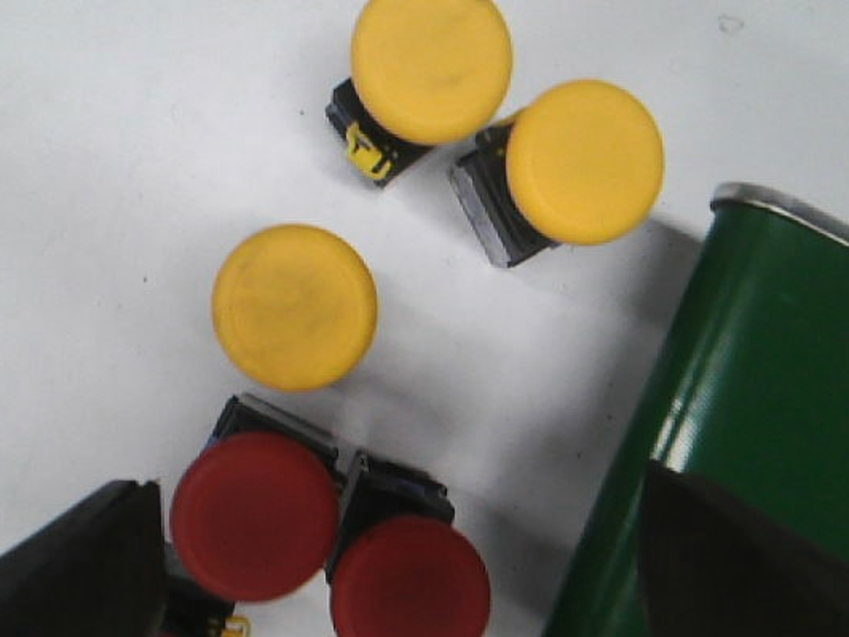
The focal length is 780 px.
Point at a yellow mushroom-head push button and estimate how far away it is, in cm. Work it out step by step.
Pixel: (570, 171)
Opposite edges: (530, 106), (599, 243)
Size in pixels = √((599 - 530)² + (243 - 106)²) = 153 px
Actual size ≈ 3.6 cm
Distance from the camera = focal length · actual size / size in pixels = 780 · 3.6 / 153 = 18.4 cm
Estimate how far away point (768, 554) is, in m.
0.09
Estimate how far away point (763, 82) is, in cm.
26.9
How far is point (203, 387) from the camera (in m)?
0.25
